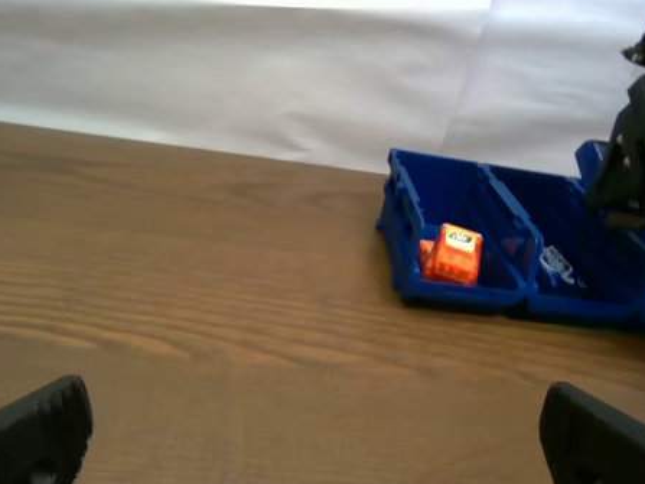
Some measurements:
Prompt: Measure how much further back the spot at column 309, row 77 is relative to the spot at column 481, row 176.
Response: 79 millimetres behind.

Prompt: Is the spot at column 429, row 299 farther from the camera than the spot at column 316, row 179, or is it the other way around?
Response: I'd go with the spot at column 316, row 179.

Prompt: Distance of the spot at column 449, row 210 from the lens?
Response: Somewhere near 515 millimetres.

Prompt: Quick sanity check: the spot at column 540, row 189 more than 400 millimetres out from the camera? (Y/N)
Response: Y

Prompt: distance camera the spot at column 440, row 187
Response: Approximately 501 millimetres.

